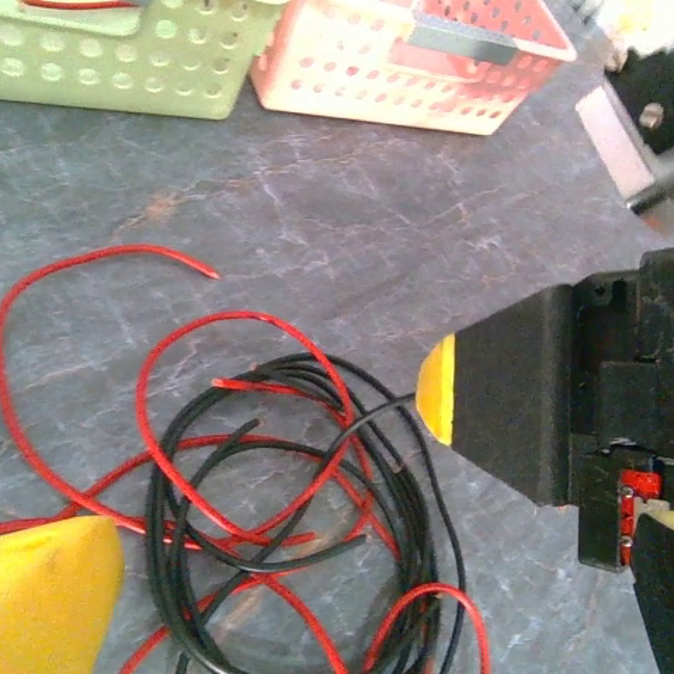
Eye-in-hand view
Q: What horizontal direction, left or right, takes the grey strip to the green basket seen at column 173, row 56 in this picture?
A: Left
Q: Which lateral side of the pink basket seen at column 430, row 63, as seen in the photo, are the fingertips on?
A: Left
